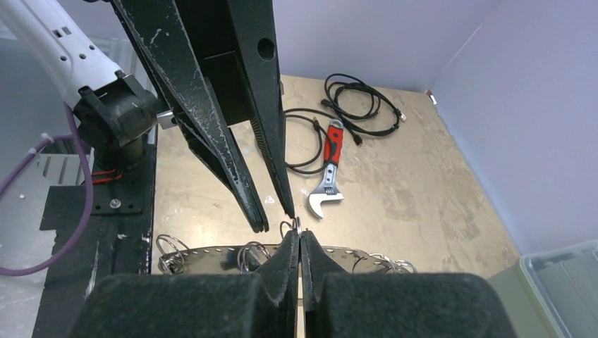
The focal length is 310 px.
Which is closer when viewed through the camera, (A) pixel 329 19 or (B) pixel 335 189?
(B) pixel 335 189

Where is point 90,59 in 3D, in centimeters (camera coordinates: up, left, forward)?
(13.3, 25.1, 35.4)

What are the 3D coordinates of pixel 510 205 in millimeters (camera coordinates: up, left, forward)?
(-74, -470, 694)

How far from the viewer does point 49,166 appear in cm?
43.3

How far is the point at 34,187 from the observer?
0.412 meters

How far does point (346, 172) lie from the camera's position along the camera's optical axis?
61.6 cm

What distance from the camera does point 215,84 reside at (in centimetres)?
15.0

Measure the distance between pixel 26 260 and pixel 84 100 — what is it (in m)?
0.209

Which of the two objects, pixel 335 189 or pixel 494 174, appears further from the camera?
pixel 494 174

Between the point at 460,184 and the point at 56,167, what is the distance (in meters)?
0.772

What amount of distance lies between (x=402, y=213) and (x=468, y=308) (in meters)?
0.604

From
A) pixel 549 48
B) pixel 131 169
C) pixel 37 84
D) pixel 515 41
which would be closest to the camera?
pixel 131 169

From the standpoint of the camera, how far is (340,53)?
29.40 inches

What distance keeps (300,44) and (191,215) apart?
0.460 m

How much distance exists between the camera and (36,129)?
1.509ft

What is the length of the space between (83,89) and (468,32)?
84.4cm

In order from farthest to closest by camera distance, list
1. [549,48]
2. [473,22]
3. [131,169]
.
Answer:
[473,22], [549,48], [131,169]

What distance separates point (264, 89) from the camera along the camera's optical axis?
0.450 ft

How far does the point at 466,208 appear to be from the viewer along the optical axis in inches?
26.54

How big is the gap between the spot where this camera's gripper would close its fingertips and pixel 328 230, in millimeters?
390

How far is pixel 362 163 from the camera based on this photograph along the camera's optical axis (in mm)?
646

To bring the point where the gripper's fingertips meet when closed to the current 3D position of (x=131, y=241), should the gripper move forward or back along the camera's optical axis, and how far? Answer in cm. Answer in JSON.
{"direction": "forward", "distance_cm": 26.9}

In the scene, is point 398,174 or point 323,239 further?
point 398,174

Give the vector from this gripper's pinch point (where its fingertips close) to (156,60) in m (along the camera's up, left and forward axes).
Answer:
(0.070, 0.057, -0.028)

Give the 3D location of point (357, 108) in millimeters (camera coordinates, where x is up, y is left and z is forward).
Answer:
(156, -127, 745)

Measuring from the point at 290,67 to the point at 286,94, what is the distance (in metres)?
0.093

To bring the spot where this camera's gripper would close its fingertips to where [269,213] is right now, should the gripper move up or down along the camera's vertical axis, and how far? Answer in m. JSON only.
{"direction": "down", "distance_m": 0.041}
